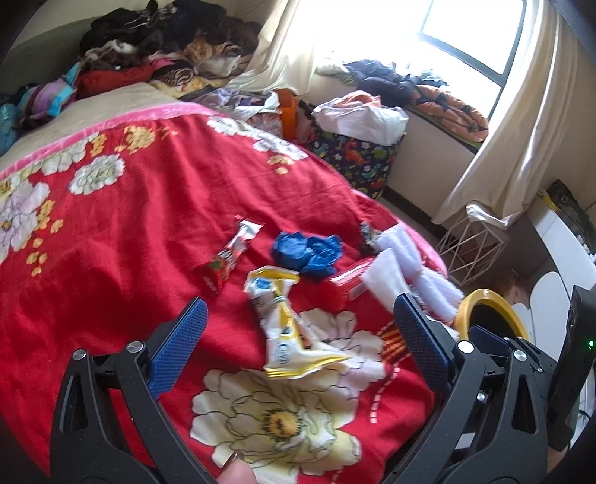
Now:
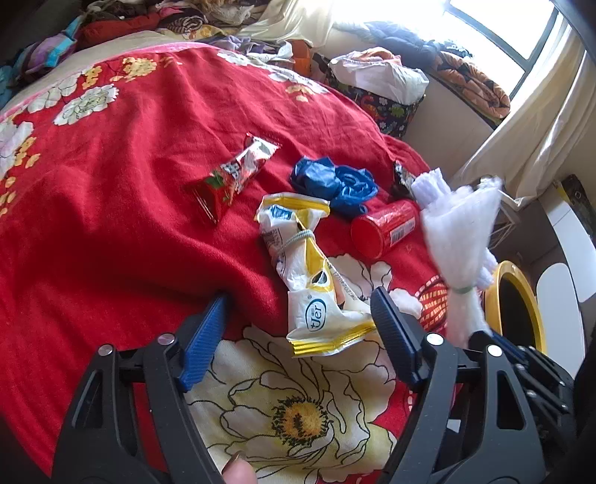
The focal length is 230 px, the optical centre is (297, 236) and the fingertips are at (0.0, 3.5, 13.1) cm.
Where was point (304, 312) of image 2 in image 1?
[274, 352]
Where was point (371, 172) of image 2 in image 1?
[340, 235]
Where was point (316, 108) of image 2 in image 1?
[294, 180]
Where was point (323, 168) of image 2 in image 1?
[295, 242]
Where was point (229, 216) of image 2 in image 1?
[227, 287]
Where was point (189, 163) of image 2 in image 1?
[194, 246]
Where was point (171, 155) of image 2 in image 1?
[180, 240]
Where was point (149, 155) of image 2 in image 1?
[162, 238]
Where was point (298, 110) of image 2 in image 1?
[278, 183]
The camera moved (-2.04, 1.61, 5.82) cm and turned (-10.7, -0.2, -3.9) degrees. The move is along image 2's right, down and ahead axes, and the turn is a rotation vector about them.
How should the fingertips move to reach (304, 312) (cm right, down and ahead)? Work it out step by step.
Match in image 1: (274, 352)
Lens distortion: too large to triangulate
Estimated depth ≈ 9.0 cm
Right of the camera = (x - centre x) · depth / focal length = (304 - 297) · 9.0 / 230 = 0.3 cm
Down from the camera = (y - centre y) · depth / focal length = (312 - 236) · 9.0 / 230 = 3.0 cm
Offset = (right, down, depth) - fingertips = (0.3, 3.0, 9.0) - (0.0, 3.5, 13.1) = (0.3, -0.5, -4.1) cm
Would the fingertips close on that exact spot? maybe
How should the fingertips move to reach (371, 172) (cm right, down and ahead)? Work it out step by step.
Match in image 1: (340, 235)
Lens distortion: too large to triangulate
Estimated depth ≈ 24.6 cm
Right of the camera ≈ 8.5 cm
Down from the camera ≈ -7.4 cm
Offset = (right, down, depth) - fingertips = (8.5, -7.4, 24.6) - (0.0, 3.5, 13.1) = (8.5, -10.9, 11.5) cm
Would the fingertips close on that exact spot? no
